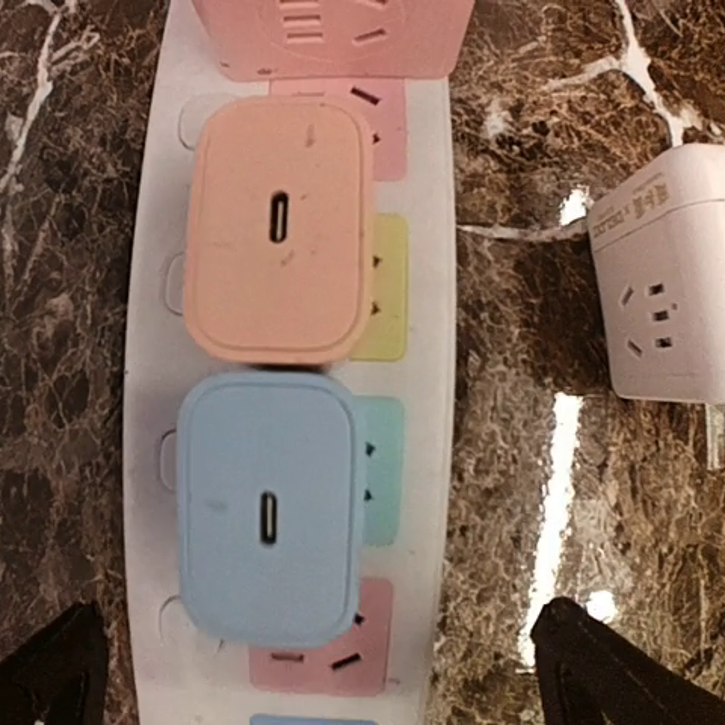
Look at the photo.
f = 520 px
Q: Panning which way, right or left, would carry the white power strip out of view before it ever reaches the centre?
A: right
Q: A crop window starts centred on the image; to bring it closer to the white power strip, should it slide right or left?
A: left
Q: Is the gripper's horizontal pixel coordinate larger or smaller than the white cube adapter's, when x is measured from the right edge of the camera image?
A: larger
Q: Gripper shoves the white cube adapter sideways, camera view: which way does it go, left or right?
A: right
